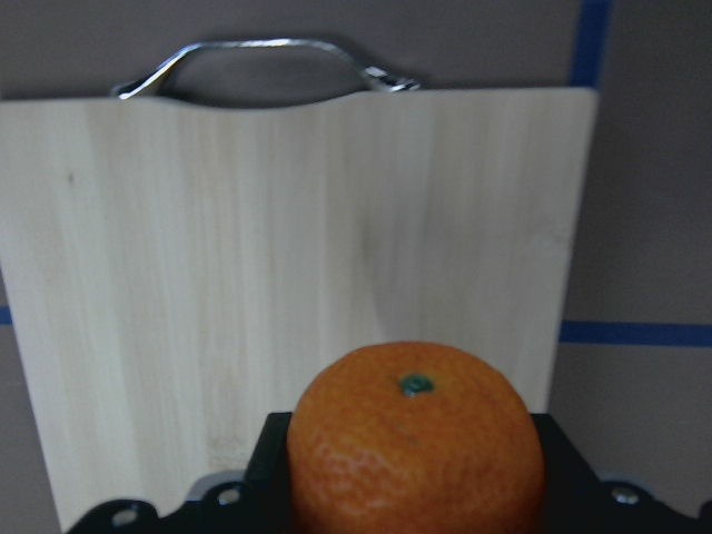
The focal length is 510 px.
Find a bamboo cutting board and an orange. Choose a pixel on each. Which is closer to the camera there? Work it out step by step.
Bamboo cutting board: pixel (198, 255), depth ≈ 22.4 cm
Orange: pixel (414, 439), depth ≈ 11.7 cm
Compare the depths: 11.7 < 22.4
Closer to the camera: orange
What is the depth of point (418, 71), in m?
0.205
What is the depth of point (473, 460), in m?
0.116
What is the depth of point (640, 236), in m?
0.214
